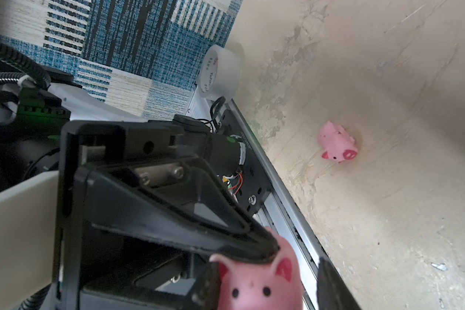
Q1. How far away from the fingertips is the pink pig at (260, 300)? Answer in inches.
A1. 0.3 inches

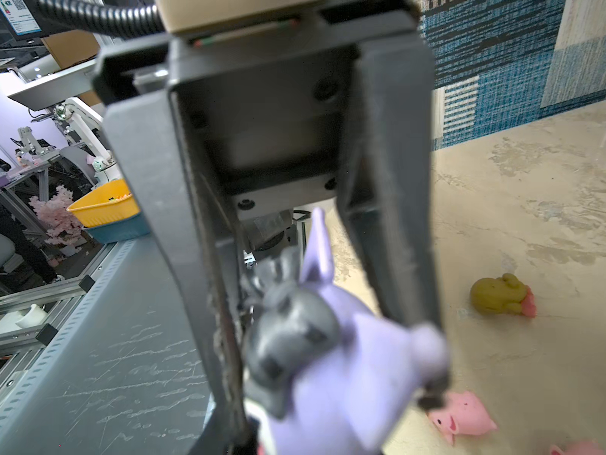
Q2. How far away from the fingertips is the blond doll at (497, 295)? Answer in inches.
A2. 11.2 inches

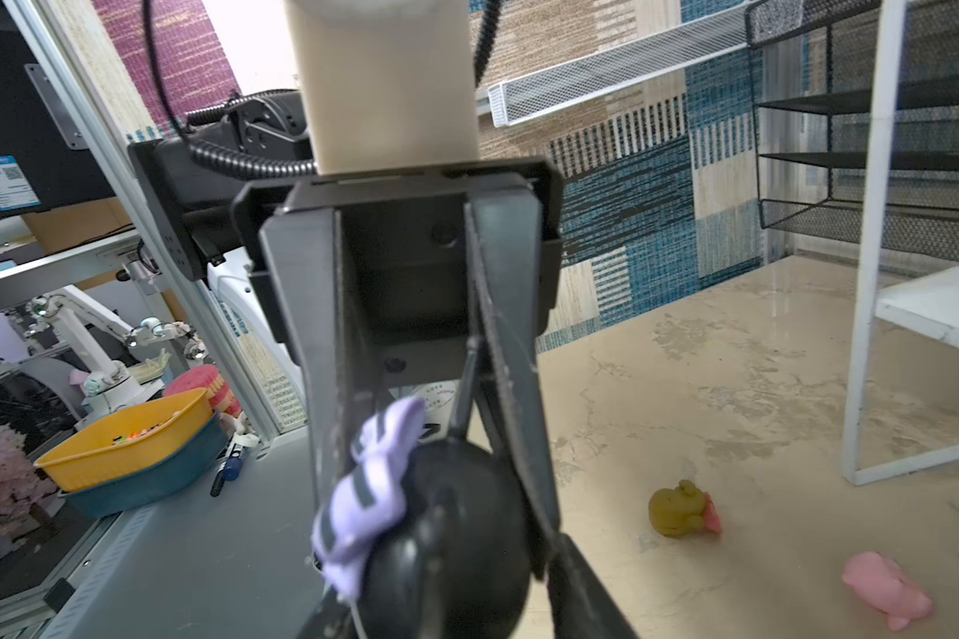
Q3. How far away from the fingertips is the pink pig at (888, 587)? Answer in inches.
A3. 12.3 inches

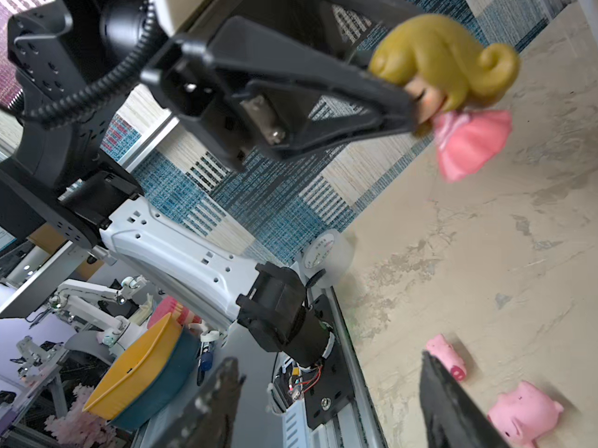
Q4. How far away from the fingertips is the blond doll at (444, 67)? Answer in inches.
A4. 3.9 inches

